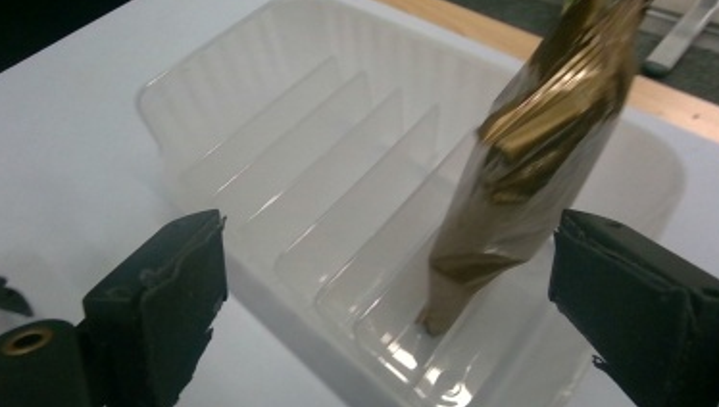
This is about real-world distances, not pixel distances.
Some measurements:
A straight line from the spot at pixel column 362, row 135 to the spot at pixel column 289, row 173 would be 4.7 cm long.
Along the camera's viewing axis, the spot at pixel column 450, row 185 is 22.1 cm out.
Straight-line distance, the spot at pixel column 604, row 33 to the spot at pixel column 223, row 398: 22.7 cm.
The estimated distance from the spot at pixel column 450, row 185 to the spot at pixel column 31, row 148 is 33.5 cm.
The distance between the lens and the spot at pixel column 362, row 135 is 24.2 cm.
